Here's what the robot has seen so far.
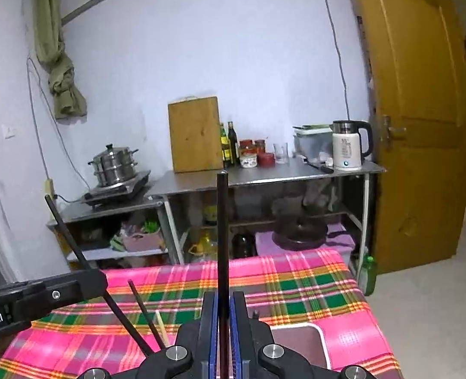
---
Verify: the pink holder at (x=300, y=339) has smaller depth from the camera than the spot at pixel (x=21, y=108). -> Yes.
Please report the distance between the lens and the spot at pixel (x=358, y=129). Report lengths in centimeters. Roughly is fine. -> It's roughly 116 cm from the lens.
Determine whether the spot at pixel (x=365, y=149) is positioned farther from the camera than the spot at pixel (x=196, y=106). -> No.
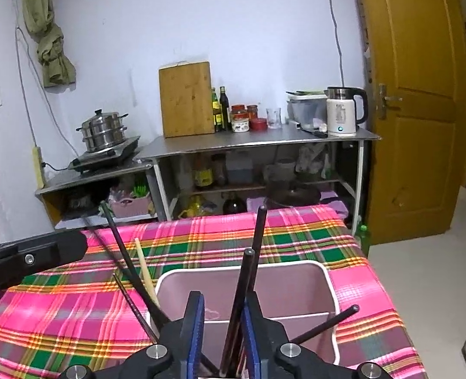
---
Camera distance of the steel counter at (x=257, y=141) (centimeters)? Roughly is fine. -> I'd say 123 cm.
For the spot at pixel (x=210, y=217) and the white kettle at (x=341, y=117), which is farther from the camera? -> The white kettle at (x=341, y=117), I'd say.
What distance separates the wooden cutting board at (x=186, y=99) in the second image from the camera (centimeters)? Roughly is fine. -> 150 cm, roughly.
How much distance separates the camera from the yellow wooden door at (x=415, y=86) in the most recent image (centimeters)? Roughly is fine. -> Roughly 114 cm from the viewpoint.
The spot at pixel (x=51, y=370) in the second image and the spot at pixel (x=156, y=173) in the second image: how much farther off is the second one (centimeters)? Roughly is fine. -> It's 100 cm farther away.
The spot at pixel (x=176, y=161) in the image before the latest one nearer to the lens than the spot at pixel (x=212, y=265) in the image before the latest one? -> No.
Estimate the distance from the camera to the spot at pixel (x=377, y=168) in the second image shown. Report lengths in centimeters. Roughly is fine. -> Looks like 132 cm.
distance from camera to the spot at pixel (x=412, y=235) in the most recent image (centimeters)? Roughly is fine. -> Its depth is about 150 cm.
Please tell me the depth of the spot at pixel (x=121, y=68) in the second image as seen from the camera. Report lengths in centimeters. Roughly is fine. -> About 146 cm.
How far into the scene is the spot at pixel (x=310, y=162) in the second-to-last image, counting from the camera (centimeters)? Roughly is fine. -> It's 144 cm away.
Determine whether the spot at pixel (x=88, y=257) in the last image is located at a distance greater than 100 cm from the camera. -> No.
